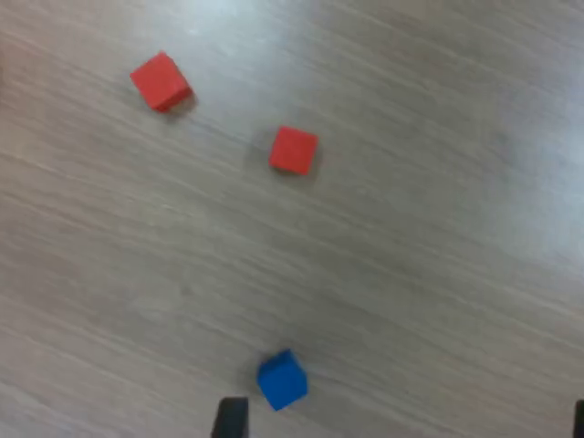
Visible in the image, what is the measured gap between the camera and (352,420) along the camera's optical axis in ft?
1.28

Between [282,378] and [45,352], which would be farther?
[45,352]

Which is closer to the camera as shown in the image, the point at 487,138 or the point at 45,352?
the point at 487,138

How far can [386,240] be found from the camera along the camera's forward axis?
377 mm

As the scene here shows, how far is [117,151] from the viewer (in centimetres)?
37.6

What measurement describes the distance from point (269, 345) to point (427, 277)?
0.12 m

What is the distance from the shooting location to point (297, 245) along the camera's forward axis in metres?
0.38

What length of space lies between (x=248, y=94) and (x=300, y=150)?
5.7cm

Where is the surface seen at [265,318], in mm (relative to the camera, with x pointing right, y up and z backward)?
(-18, -68, -385)

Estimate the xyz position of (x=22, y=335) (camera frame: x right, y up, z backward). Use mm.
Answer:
(-186, -80, -391)

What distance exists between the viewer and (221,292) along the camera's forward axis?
384mm

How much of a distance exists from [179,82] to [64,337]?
194 millimetres

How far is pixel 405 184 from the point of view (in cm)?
37.2

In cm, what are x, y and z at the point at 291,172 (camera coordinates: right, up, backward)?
(0.0, 3.3, -37.4)

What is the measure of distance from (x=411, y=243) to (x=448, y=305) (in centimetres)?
4.9

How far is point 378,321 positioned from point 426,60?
176 millimetres

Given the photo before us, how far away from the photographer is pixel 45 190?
14.96 inches

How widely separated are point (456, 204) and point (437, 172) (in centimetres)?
2.6

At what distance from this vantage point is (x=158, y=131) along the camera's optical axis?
1.226 feet

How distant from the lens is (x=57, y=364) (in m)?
0.39
